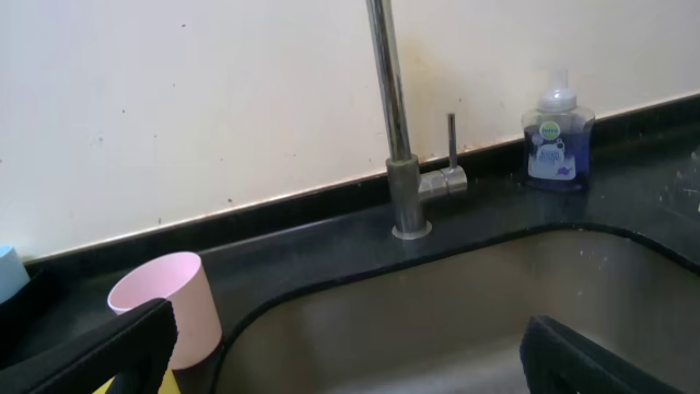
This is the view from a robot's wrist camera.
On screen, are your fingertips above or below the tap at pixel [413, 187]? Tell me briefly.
The fingertips appear below the tap at pixel [413, 187] in the photo.
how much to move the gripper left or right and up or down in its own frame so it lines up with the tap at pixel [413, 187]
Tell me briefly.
Go 7.1cm right and 10.9cm down.
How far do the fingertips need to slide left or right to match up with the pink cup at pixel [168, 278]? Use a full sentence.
Taken left-right from the claw, the pink cup at pixel [168, 278] is located 17.3cm left.
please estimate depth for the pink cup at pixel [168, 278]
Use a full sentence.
The estimated depth of the pink cup at pixel [168, 278] from the camera is 33.7cm.
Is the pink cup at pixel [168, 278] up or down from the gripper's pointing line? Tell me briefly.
Go down.
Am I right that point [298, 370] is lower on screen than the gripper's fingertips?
Yes.
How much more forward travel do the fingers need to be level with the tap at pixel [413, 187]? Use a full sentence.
Along where the gripper points, the separation between its tips and the tap at pixel [413, 187] is 30.8cm.
